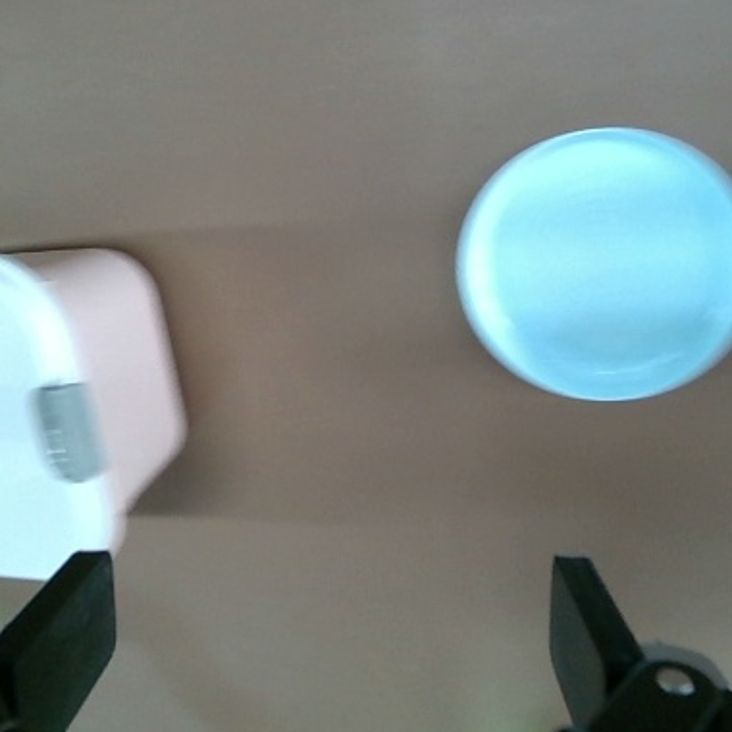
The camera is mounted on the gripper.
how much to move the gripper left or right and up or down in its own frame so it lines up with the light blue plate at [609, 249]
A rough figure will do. Right: 16 centimetres, up: 6 centimetres
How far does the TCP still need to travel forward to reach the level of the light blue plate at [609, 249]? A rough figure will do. About 34 centimetres
